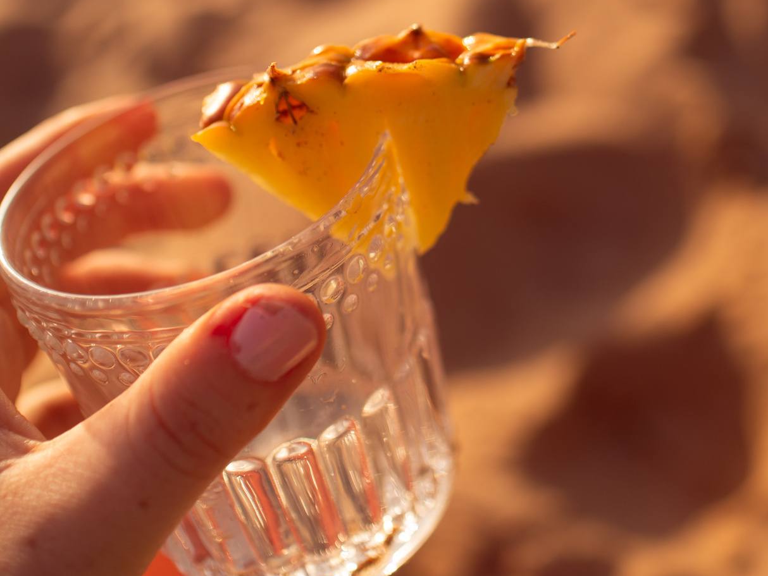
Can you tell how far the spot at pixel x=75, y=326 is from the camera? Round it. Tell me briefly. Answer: I'd estimate 38 centimeters.
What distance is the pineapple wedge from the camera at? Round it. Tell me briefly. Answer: Depth: 38 centimeters.
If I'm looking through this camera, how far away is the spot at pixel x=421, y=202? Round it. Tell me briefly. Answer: Somewhere near 42 centimeters.
